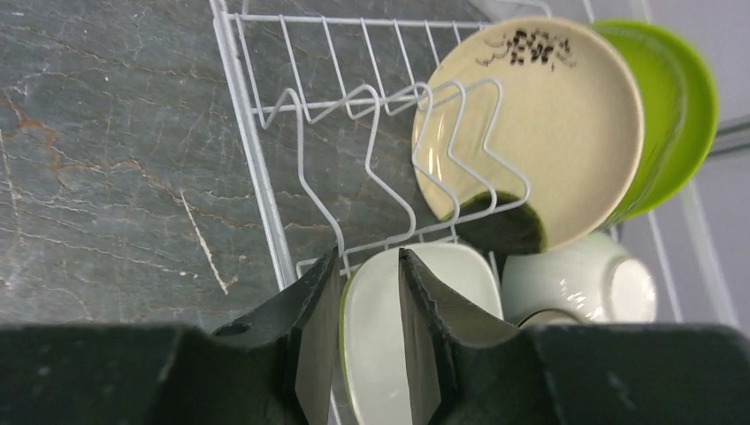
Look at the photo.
fingertips to the white bowl at (585,279) along approach axis (cm): 4.7
the white bowl at (585,279) L/R: right
